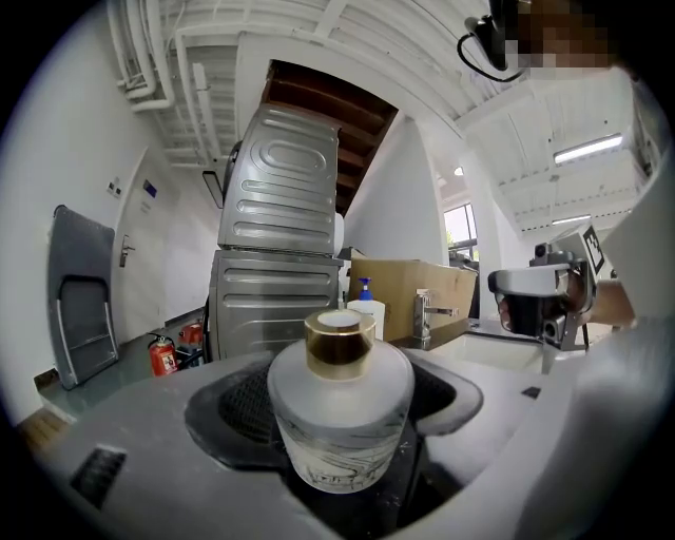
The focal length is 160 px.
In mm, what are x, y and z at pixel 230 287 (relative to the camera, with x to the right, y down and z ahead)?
(-389, 61, 506)

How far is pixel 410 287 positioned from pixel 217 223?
15.018 ft

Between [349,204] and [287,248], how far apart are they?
166.0cm

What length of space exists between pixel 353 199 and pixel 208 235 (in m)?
3.45

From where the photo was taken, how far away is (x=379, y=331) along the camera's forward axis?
338mm

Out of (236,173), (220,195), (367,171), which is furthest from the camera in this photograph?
(220,195)

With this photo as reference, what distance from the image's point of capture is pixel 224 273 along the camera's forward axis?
0.50 metres

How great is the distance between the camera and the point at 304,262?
633 mm

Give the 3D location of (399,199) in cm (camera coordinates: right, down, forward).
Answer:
(57.2, -67.3, 138.4)

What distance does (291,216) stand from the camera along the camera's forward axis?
0.62 meters

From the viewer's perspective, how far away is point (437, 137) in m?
1.30

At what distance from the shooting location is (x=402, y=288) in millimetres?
628

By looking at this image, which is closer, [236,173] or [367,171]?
[236,173]

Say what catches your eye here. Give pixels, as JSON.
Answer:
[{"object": "frosted gold-capped glass bottle", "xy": [341, 406]}]

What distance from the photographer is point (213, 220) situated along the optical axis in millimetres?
3227

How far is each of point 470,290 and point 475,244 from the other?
281.64 inches

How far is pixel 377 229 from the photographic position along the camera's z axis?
167.3 centimetres

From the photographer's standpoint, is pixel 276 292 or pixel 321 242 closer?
pixel 276 292
